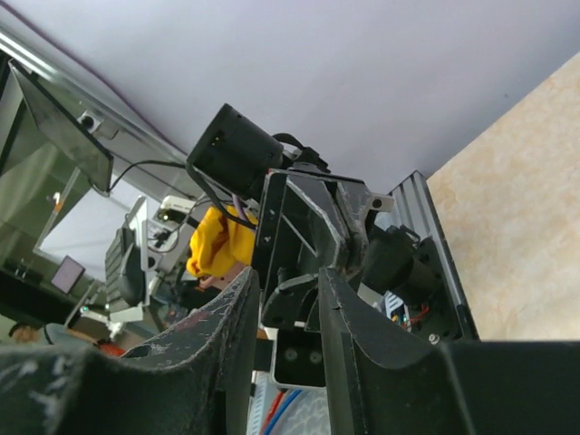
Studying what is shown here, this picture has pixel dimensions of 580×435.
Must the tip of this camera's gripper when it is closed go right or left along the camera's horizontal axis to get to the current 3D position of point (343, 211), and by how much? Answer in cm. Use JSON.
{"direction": "right", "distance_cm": 2.5}

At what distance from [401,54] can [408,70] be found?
3.0 centimetres

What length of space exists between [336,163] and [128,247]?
433mm

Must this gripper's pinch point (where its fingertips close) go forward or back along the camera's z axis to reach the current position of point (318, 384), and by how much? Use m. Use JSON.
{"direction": "forward", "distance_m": 0.122}

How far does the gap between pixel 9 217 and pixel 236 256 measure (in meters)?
4.346

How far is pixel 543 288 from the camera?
437mm

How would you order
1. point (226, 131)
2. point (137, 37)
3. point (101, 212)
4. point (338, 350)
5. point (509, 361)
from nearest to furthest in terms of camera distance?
point (509, 361), point (338, 350), point (226, 131), point (137, 37), point (101, 212)

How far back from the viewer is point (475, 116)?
2.380 feet

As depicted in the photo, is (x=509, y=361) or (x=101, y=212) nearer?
(x=509, y=361)

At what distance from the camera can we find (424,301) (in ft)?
1.842

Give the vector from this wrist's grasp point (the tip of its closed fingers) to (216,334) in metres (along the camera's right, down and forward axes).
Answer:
(-0.016, 0.003, -0.067)

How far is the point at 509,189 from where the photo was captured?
0.562 m

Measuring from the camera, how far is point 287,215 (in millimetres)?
226

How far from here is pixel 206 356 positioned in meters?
0.070

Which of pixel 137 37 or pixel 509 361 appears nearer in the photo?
pixel 509 361

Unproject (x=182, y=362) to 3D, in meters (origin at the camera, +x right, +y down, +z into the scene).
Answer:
(-0.016, 0.022, 0.059)

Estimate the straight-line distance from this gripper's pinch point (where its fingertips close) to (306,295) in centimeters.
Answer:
8.7

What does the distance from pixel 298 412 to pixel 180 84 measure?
63.5 cm

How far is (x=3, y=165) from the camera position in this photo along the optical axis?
398.3cm

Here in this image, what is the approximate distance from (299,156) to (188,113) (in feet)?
1.579

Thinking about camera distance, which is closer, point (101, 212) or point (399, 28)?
point (399, 28)

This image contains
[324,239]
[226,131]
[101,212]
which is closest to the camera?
[324,239]

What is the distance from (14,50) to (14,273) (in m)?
4.494

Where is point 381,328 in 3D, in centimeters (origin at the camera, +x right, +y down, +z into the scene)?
(2.0, 2.4, 8.5)

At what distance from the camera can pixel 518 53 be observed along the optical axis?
0.653 meters

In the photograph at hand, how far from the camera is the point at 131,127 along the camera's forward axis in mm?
789

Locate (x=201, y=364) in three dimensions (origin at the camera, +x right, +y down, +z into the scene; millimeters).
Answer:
(-15, 25, 65)
